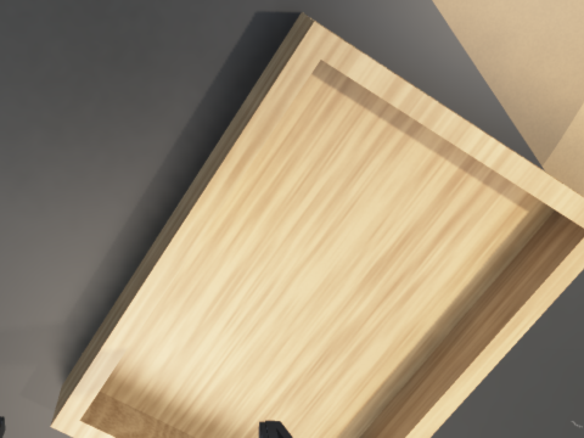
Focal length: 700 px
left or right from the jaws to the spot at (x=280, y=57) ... Right.
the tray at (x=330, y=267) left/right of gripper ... Right.
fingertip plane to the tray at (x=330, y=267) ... 0.063 m.
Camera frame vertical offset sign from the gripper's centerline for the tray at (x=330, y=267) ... Up.
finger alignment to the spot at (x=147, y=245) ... 0.001 m to the right; 0.020 m up.
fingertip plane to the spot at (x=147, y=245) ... 0.066 m.
